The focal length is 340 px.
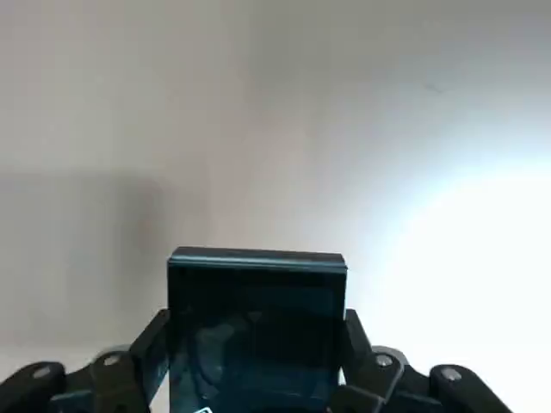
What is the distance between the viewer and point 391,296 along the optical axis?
0.224m

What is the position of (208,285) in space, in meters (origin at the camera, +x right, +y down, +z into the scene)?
(-0.028, 0.030, 0.137)

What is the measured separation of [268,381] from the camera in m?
0.142

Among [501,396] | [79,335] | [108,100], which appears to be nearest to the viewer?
[108,100]

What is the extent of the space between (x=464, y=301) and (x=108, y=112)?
0.260m

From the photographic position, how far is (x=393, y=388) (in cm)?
8.8

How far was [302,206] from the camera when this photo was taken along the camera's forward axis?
209mm

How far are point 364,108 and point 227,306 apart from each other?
14.1cm

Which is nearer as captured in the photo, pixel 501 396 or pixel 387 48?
pixel 387 48

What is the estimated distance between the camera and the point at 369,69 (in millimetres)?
199

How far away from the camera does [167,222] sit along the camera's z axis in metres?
0.205

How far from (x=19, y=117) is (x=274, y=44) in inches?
5.96

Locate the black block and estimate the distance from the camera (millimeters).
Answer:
(256,327), 140 millimeters

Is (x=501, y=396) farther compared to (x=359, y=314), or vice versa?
(x=501, y=396)

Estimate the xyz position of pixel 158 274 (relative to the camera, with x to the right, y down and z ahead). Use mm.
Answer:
(-75, 40, 210)

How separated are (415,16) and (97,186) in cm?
21.4

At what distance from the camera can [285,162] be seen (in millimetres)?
204

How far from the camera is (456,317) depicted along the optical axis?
23.2 cm
